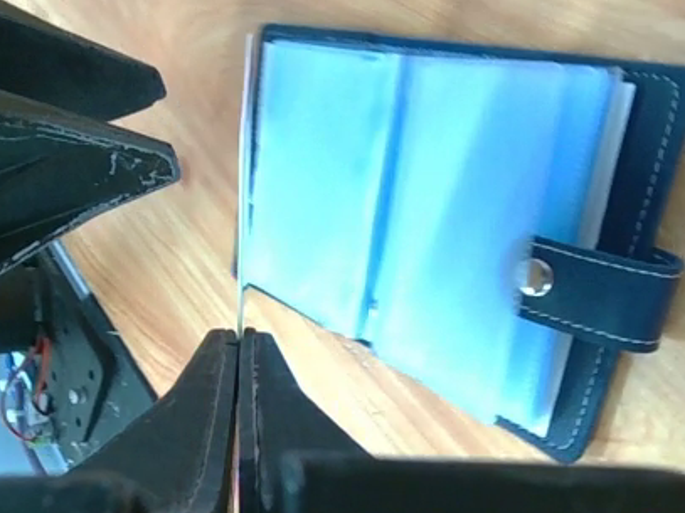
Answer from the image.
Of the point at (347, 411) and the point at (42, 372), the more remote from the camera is the point at (42, 372).
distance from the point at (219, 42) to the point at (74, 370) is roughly twenty-two centimetres
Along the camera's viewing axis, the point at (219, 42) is thirty-one centimetres out.
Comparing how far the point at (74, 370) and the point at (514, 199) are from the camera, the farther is the point at (74, 370).
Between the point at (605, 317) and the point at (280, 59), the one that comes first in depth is the point at (605, 317).
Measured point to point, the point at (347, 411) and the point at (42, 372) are twenty-seven centimetres apart.
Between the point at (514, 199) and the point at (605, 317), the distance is four centimetres.
